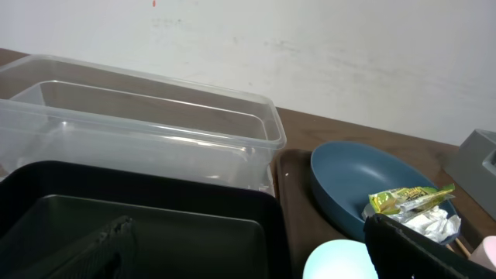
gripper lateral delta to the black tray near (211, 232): Left 4.3 centimeters
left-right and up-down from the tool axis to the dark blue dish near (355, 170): Right 17.9 centimeters; down 16.3 centimeters
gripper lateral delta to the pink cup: Right 21.5 centimeters
